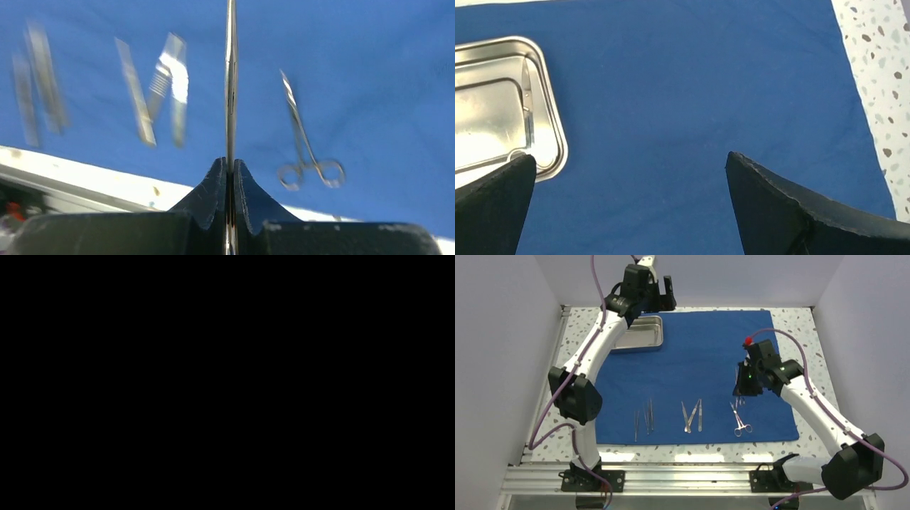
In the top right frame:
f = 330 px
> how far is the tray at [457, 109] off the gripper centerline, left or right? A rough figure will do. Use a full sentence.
Laterally, the tray at [457, 109] lies away from the gripper tips by 0.21m to the left.
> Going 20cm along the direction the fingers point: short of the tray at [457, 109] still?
no
